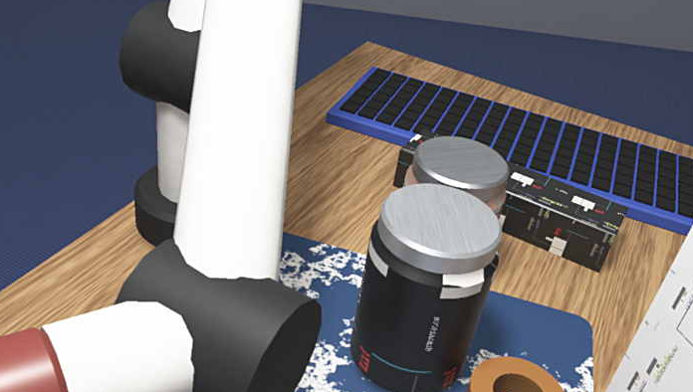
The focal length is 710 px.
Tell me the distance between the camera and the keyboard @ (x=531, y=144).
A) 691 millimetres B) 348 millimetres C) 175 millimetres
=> A)
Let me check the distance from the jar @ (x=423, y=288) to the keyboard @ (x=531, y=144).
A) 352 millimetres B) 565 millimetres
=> A)
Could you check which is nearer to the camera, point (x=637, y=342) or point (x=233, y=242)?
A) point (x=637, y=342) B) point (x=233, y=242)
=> B)
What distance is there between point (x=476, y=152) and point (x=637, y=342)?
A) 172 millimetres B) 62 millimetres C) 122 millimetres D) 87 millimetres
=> A)
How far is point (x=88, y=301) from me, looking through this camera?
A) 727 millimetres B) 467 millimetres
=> B)
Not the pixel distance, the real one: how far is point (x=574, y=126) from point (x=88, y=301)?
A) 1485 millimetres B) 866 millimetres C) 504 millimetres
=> C)
